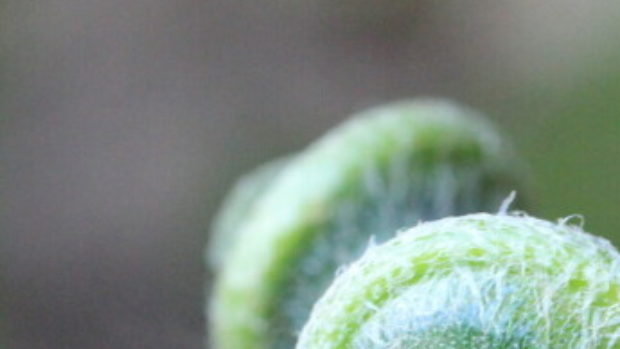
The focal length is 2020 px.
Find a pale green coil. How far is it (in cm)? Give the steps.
Location: (338, 223)
Endpoints: (212, 328), (471, 112)
Apparent size = √((471 − 212)² + (328 − 112)²) = 337 px
Actual size ≈ 1.5 cm
Depth = focal length × actual size ÷ apparent size = 2020 × 1.5 ÷ 337 = 9.0 cm
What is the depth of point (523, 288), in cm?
6.6
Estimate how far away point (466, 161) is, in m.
0.089
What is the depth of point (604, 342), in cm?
6.7
